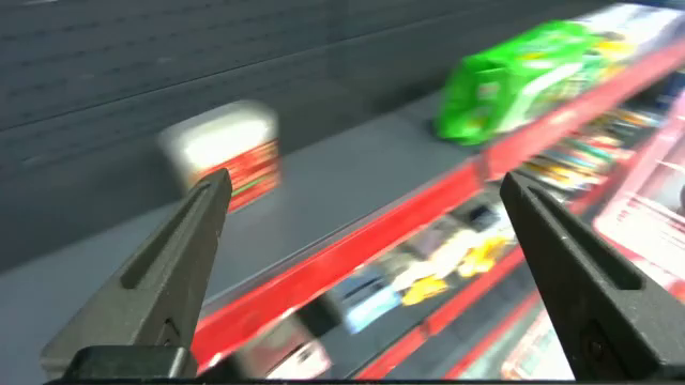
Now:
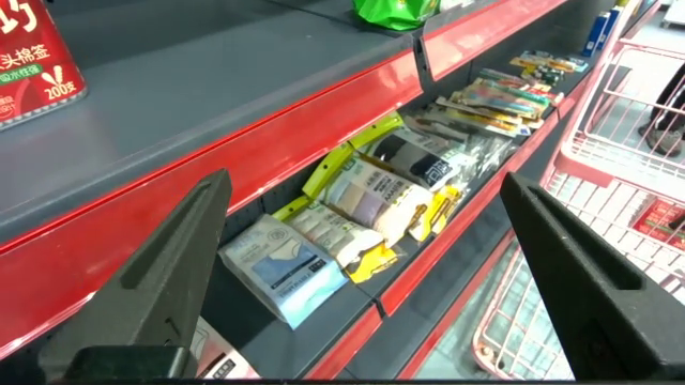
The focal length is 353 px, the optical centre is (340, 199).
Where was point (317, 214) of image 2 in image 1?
hidden
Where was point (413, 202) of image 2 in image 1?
[463, 244]
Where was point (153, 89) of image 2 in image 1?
[313, 185]
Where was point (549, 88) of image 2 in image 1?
[620, 142]
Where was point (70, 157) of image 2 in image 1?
[281, 234]
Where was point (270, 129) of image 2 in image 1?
[382, 224]
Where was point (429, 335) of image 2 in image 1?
[464, 357]
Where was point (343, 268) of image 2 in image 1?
[398, 291]
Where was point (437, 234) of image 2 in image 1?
[483, 274]
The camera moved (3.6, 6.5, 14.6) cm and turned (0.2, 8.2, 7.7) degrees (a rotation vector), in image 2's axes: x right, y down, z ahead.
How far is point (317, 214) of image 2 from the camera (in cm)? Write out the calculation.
Same point in image 1: hidden, so can't triangulate
Estimated depth ≈ 66.8 cm
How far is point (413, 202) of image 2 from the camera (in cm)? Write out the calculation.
Same point in image 1: (463, 244)
Lens distortion: small
With the camera's turn undone = (463, 244) rotated by (-0.2, -8.2, -7.7) degrees = (414, 231)
Shift in y = 231 - 202 = 29 px
Pixels from centre = 231 - 199 = 32 px
Depth = (focal length · move down - pixels from centre · move ahead) / shift = (353 · 6.5 - 32 · 14.6) / 29 = (2294.5 - 467.2) / 29 = 1827.3 / 29 = 63.0 cm
